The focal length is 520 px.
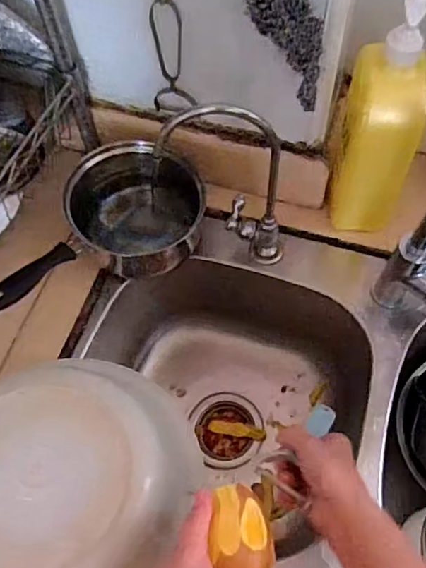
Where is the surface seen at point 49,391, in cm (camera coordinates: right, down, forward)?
(-14.8, 9.9, 47.9)

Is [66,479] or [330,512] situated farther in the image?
[66,479]

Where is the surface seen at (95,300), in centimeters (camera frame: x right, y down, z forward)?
(-14.2, 2.2, 64.2)

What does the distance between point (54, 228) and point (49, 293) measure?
7.8cm

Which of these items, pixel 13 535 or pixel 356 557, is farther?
pixel 13 535

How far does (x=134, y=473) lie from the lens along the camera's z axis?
1.469ft

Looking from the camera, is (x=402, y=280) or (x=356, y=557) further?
(x=402, y=280)

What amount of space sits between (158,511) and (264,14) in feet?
1.453

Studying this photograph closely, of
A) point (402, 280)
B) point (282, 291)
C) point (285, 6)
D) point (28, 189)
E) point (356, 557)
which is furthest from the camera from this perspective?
point (282, 291)

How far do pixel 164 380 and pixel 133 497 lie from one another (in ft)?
1.240

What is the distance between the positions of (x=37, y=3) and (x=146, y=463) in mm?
458

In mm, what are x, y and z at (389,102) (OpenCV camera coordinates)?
(176, -180, 521)

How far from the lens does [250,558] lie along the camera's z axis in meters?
0.354

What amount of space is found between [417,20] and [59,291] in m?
0.470

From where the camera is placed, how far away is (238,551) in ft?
1.168

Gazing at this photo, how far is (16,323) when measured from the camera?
0.626 m

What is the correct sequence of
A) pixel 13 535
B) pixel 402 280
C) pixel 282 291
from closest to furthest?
pixel 13 535 → pixel 402 280 → pixel 282 291

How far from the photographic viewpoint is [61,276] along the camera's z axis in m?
0.655

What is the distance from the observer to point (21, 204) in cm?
63.1

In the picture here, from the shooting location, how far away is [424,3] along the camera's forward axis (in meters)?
0.447

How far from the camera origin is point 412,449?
0.638 m

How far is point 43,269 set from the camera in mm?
572

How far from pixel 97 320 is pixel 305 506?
335 mm
